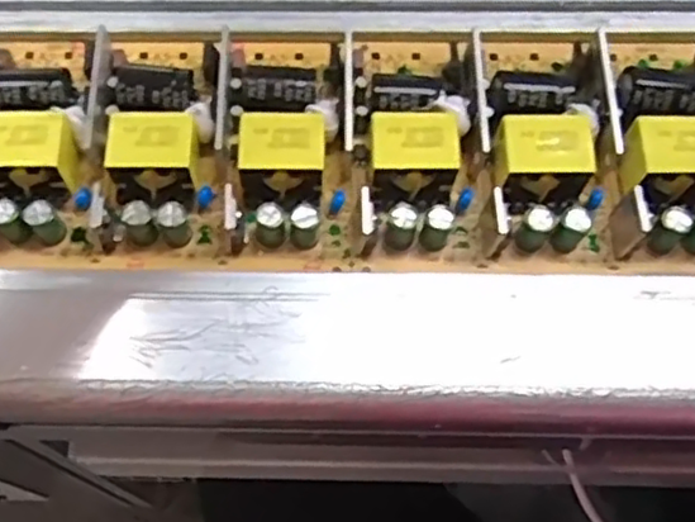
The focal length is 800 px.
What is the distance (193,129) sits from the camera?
26.8 centimetres

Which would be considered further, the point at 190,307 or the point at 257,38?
the point at 257,38

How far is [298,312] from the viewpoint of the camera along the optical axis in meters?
0.255

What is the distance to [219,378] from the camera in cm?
24.4

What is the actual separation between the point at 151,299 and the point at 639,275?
16.0 cm

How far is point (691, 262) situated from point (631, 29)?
0.307 ft

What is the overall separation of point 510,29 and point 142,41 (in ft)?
0.457

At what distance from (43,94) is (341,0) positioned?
0.115 metres

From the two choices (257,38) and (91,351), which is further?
(257,38)

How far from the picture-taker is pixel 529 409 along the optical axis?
250 mm

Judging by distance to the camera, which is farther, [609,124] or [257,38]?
[257,38]

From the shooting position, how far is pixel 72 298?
25.6 cm

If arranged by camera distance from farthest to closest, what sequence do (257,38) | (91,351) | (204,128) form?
(257,38) > (204,128) > (91,351)

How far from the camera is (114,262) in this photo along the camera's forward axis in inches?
10.62

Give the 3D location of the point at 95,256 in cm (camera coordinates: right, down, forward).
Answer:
(-8.7, -0.2, 27.0)

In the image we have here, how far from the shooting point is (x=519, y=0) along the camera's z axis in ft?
1.011

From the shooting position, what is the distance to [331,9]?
1.004 ft

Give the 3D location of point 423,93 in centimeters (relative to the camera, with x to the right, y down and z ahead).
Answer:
(2.6, -5.8, 28.3)

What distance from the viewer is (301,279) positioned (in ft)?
0.863

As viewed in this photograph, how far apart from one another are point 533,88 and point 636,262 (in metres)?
0.069

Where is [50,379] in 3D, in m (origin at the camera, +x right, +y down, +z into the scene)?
(-0.093, 0.037, 0.243)

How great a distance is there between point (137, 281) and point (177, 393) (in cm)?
4.1

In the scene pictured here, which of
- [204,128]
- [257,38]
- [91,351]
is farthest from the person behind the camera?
[257,38]
